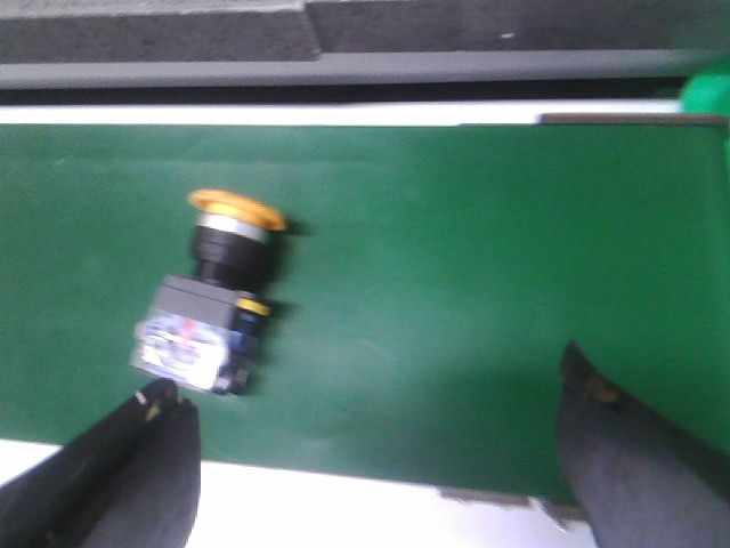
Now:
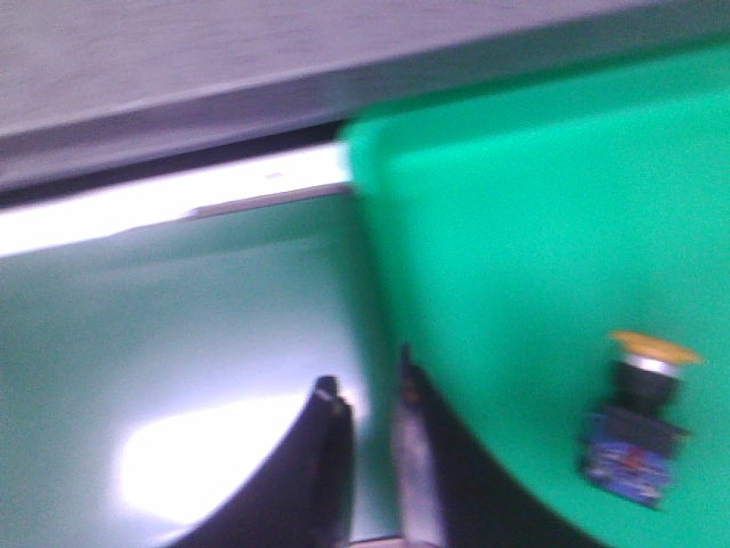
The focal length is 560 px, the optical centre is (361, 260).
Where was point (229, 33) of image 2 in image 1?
out of view
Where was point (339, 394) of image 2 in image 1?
on the gripper
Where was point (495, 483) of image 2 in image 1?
on the gripper
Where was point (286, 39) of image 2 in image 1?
out of view
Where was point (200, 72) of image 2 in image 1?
out of view
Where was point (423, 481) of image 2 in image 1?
on the gripper
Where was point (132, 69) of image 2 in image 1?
out of view
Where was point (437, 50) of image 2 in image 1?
out of view
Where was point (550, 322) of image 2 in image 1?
out of view
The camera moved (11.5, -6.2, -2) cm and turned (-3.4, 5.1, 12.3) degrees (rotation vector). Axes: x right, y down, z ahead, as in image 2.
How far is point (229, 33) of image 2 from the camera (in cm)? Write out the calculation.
In image 1: out of view, so can't triangulate
Depth by eye ≈ 25.1 cm
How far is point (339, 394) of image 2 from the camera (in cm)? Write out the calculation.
In image 1: it moves with the camera, so can't triangulate
Depth by eye ≈ 9.9 cm
